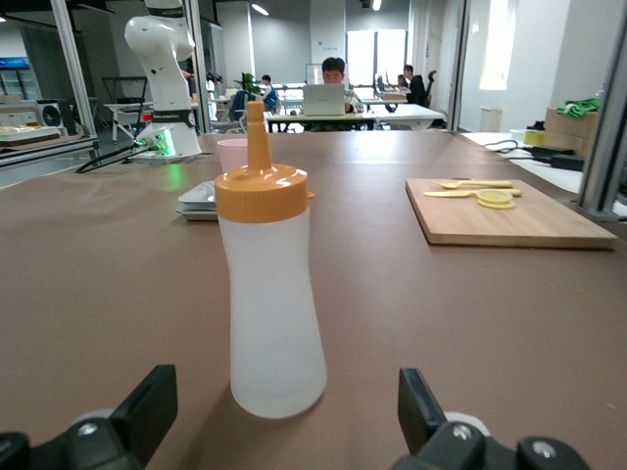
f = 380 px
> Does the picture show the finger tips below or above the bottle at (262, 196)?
below
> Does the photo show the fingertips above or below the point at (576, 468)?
above
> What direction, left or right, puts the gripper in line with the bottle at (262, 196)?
left
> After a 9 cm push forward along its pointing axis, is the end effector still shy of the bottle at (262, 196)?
no
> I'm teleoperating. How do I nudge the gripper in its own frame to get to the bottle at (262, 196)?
left by 1.7 cm, up by 7.6 cm and forward by 4.3 cm
